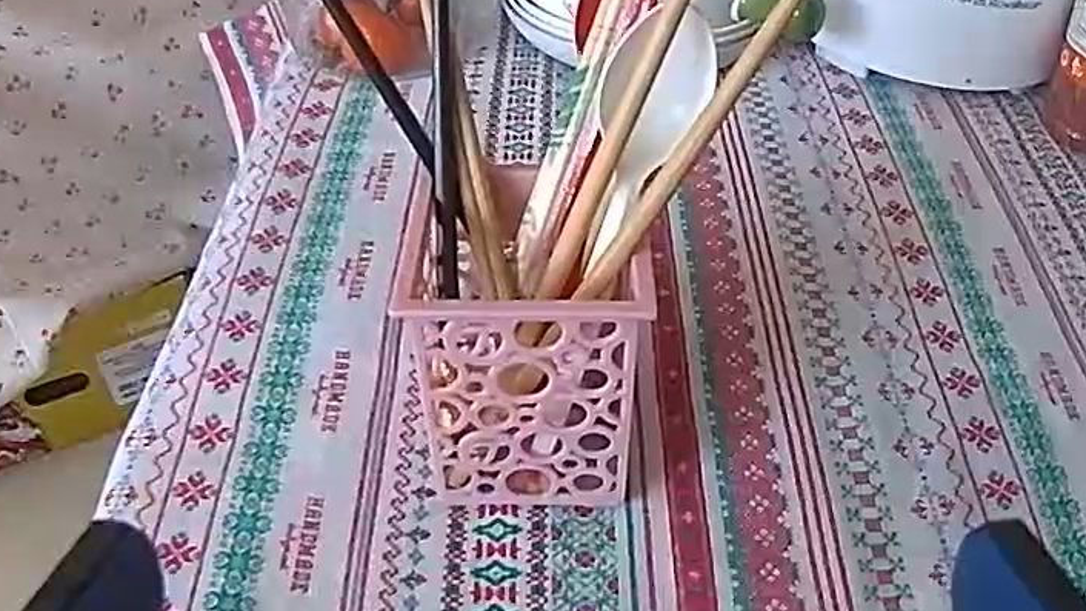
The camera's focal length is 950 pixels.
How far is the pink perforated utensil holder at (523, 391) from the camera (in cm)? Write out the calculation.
Real size ≈ 7.2 cm
Edges: (402, 336), (637, 373)
Size in pixels = sqrt((637 - 402)^2 + (373 - 336)^2) = 238 px
Distance from the camera = focal length * real size / size in pixels = 950 * 7.2 / 238 = 28.7 cm
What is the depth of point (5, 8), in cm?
55.8
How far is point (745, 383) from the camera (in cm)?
37.4
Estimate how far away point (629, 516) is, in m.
0.327
